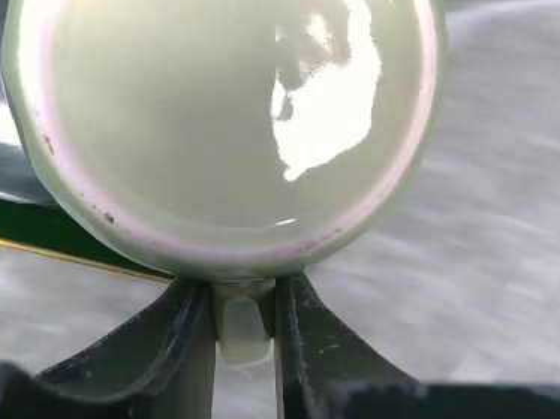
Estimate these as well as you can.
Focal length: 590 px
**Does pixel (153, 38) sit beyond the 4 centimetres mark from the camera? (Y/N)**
Y

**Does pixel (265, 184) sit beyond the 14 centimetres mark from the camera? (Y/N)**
N

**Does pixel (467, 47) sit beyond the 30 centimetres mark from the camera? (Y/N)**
N

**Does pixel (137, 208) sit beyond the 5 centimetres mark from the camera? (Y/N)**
Y

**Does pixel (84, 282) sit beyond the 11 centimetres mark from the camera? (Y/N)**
Y

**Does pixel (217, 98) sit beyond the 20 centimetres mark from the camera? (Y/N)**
N

